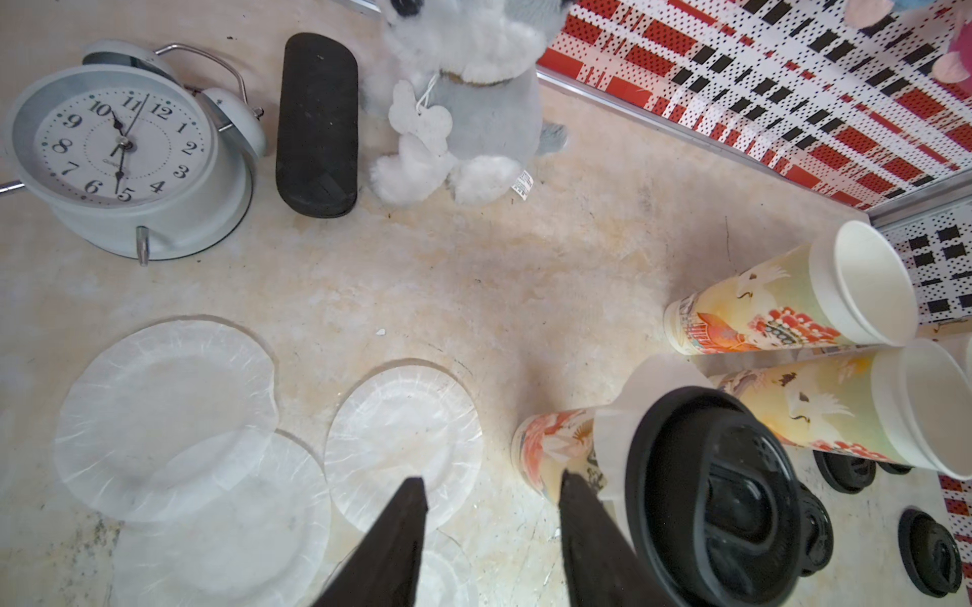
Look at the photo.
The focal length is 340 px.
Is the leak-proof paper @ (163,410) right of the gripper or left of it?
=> left
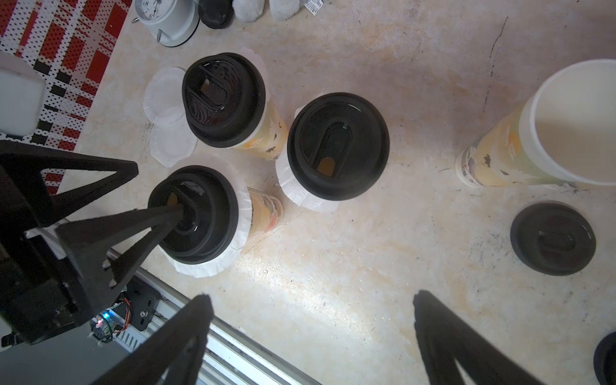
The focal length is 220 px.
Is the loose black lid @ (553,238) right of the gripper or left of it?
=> right
